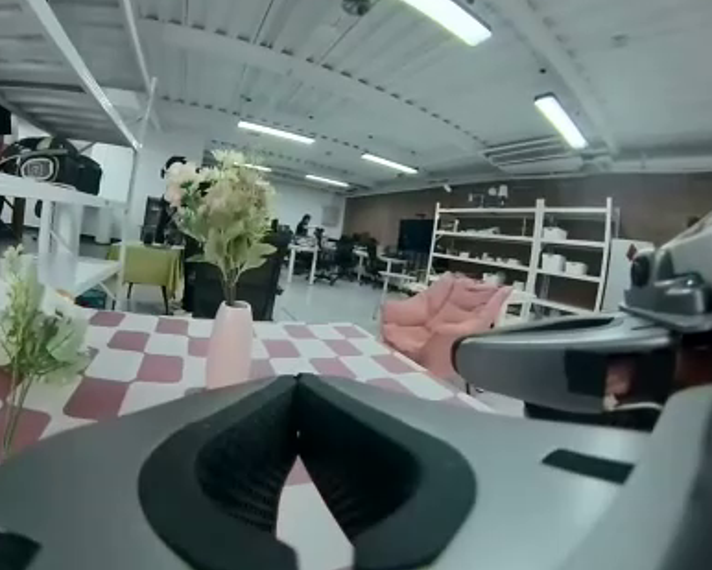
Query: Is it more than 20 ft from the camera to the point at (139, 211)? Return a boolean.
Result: False
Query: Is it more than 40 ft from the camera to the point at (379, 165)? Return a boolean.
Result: False
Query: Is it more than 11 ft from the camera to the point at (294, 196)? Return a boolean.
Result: True
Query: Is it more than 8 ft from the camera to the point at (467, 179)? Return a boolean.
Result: True
